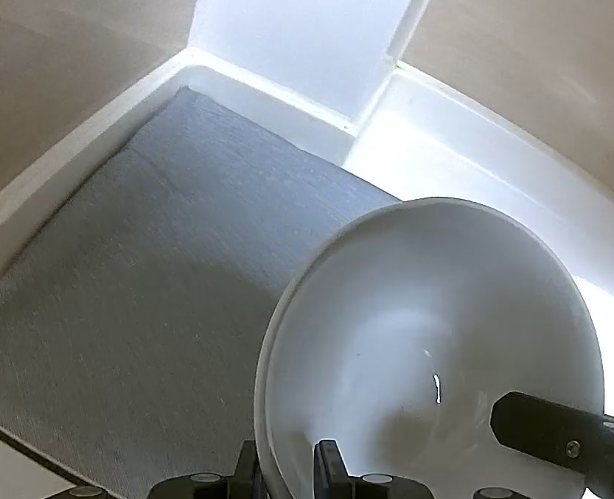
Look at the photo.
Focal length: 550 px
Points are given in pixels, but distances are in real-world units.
A straight line from pixel x=260, y=68 to pixel x=200, y=110 would be 6 cm long.
Seen from the camera, pixel x=260, y=68 lies at a depth of 41 cm.
The z-distance from the camera to pixel x=330, y=327 is 17 cm.
The segment joining pixel x=208, y=235 and pixel x=108, y=5 has a length of 16 cm.
From where the picture was taken, pixel x=200, y=110 is about 41 cm away.
Of pixel x=343, y=245 and pixel x=566, y=92, the one sitting further away is pixel x=566, y=92.
Pixel x=108, y=5 sits 28 cm from the camera.
From the lens, pixel x=208, y=235 is about 36 cm away.
